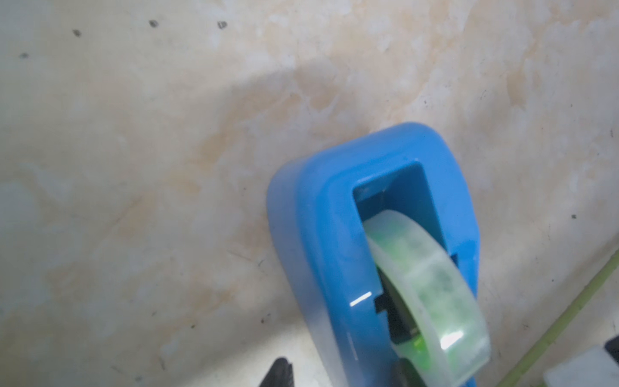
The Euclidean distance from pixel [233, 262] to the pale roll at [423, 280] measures 6.6 cm.
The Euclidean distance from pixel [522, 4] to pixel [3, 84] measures 21.7 cm.
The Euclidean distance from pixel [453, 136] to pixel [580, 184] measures 9.4 cm.
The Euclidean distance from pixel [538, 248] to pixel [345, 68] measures 13.6 cm.
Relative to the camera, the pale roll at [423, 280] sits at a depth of 7.5 cm.
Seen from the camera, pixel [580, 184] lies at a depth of 15.6 cm.
